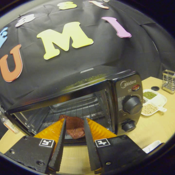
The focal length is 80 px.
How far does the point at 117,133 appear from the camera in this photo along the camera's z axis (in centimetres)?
15.1

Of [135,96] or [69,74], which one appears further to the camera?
[69,74]

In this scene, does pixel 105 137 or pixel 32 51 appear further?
pixel 32 51

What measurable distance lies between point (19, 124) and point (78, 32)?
62.9 centimetres

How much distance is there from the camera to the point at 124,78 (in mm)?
102

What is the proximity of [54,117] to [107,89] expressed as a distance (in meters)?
0.266

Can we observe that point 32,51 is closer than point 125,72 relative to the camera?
No

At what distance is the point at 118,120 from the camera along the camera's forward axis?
130mm

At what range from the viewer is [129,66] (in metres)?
0.507

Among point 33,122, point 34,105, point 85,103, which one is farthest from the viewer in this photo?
point 85,103

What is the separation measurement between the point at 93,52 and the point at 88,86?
16.66 inches

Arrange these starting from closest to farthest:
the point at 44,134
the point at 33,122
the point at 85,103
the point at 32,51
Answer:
the point at 44,134, the point at 33,122, the point at 85,103, the point at 32,51

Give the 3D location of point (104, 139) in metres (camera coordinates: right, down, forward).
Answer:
(0.022, 0.067, 0.067)

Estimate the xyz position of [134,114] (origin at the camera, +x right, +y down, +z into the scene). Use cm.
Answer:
(9.9, 6.1, 12.7)

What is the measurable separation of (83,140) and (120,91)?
0.548 ft

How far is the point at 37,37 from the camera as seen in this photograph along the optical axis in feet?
1.176

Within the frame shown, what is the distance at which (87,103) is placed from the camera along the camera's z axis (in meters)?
0.325

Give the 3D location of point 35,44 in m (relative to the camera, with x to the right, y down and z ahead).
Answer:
(-0.341, -0.348, 0.371)

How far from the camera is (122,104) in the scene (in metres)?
0.117

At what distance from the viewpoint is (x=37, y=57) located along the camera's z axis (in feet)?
1.304

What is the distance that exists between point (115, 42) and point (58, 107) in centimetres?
59.5

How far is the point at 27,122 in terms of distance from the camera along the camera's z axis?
15.4 centimetres

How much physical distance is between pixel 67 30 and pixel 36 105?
564 millimetres
